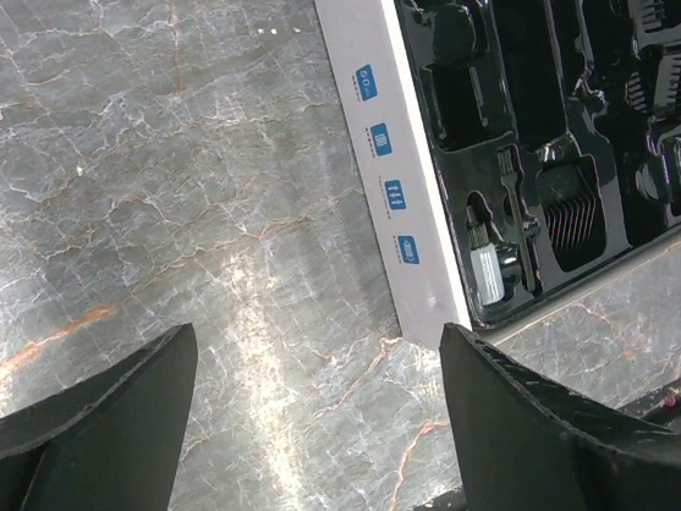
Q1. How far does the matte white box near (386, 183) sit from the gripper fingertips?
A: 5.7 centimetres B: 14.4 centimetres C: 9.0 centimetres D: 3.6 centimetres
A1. B

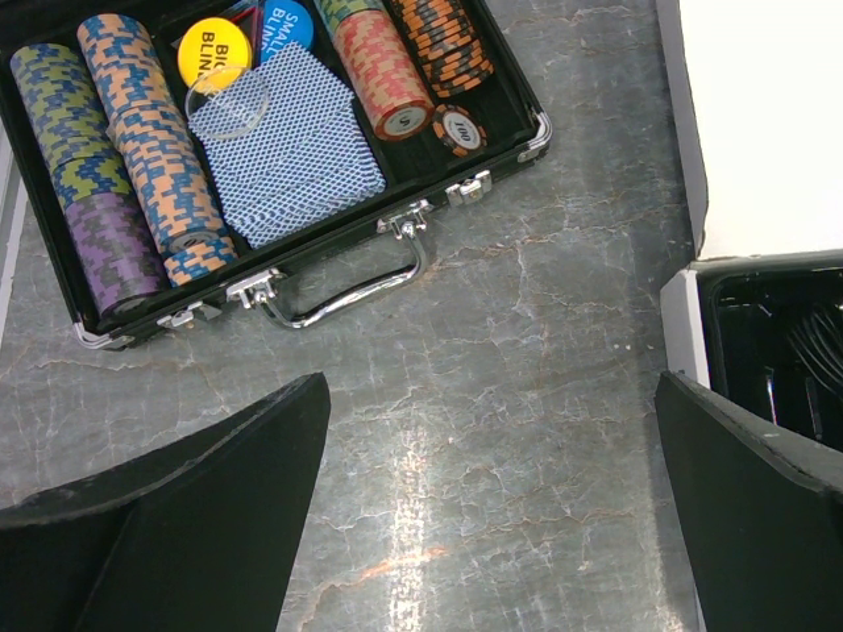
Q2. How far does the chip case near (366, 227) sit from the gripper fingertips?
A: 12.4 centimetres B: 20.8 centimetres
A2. B

